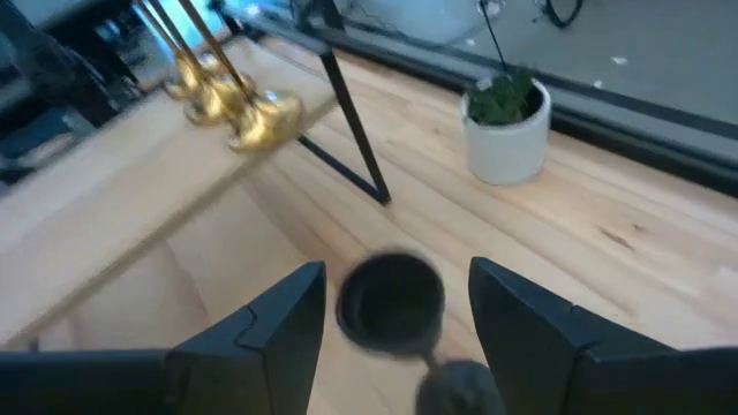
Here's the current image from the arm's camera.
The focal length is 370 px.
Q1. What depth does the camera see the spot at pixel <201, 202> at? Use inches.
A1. 10.4

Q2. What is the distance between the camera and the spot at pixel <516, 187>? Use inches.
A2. 14.3

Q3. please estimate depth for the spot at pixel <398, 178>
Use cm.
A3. 41.7

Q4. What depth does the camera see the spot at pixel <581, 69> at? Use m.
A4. 1.655

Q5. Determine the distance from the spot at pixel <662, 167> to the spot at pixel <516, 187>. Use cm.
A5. 12.3

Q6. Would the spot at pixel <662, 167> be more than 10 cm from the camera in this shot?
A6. Yep

